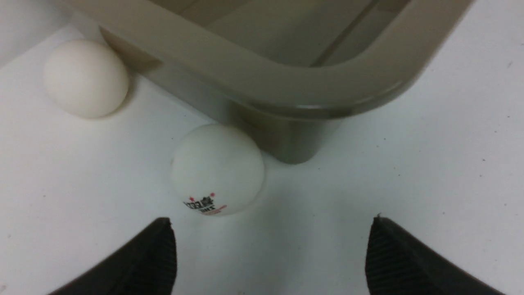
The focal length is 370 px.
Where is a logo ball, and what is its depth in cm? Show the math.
Pixel: (217, 168)
Edges: (170, 168), (265, 171)
Apparent span = sqrt((265 - 170)^2 + (171 - 168)^2) = 95 px
True span: about 4.0 cm
Depth = focal length * true span / apparent span = 370 * 4.0 / 95 = 15.6 cm
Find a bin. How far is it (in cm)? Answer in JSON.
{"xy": [262, 85], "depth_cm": 9.7}
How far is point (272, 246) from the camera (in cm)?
16.8
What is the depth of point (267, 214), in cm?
17.6
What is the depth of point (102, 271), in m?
0.08
